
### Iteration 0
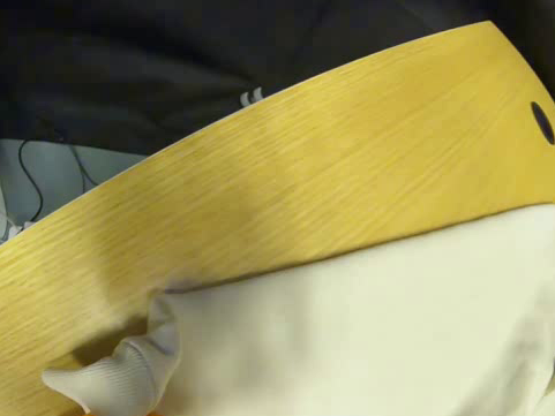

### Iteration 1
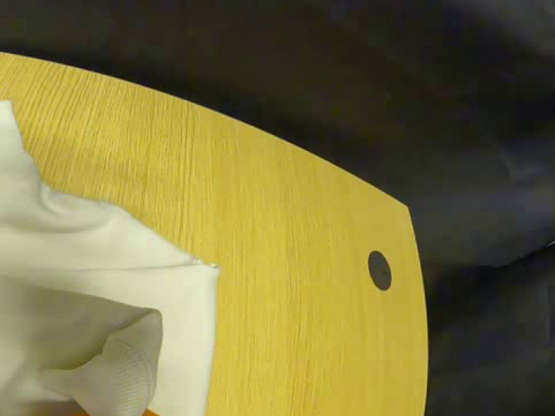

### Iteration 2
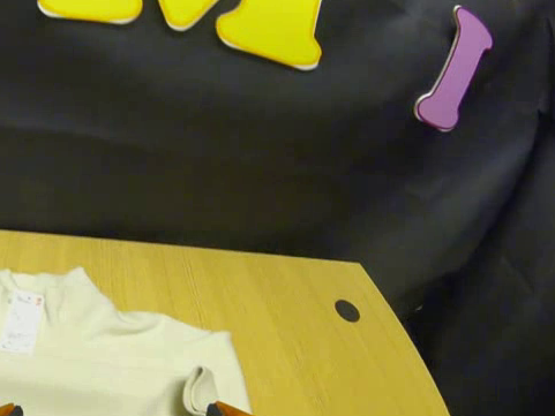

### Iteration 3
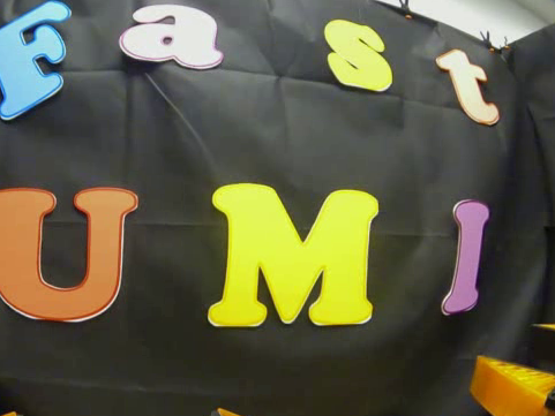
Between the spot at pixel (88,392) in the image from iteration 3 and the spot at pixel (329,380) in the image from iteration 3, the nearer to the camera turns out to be the spot at pixel (88,392) in the image from iteration 3.
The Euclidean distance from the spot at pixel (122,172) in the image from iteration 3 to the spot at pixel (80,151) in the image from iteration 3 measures 0.064 metres.
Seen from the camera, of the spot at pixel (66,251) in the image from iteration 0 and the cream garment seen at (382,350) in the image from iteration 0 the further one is the cream garment seen at (382,350) in the image from iteration 0.
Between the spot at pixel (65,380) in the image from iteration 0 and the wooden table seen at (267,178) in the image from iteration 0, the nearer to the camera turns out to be the spot at pixel (65,380) in the image from iteration 0.
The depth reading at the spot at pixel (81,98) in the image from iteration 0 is 0.819 metres.
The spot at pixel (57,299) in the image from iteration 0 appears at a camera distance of 0.123 metres.
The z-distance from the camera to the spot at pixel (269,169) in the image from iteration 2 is 0.540 metres.
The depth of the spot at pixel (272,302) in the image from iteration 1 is 0.300 metres.
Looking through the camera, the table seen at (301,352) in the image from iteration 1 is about 0.298 metres away.
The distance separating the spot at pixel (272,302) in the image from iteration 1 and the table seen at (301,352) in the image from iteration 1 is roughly 0.057 metres.
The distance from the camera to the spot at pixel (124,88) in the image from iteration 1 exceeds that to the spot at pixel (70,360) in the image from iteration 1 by 0.144 metres.
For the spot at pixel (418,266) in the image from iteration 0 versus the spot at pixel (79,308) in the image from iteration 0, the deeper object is the spot at pixel (418,266) in the image from iteration 0.
